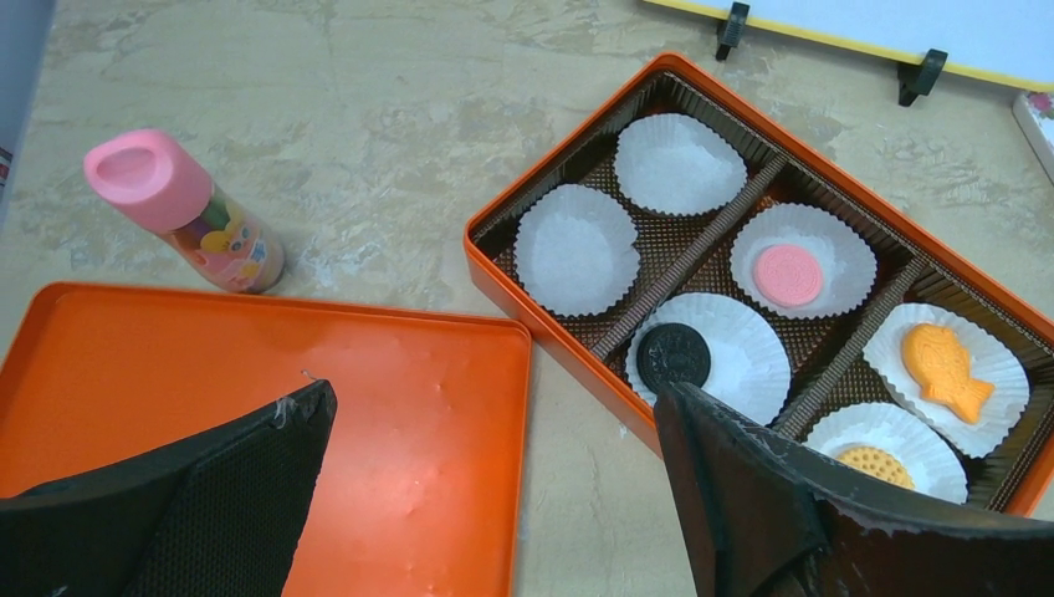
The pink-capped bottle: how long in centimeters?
Around 12.4 centimeters.
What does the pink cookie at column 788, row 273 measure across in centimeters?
Around 4.7 centimeters.
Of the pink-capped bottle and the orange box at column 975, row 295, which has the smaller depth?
The pink-capped bottle.
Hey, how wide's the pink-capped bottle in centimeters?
Around 4.0 centimeters.
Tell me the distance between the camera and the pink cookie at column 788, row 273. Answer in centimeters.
Around 35.4 centimeters.
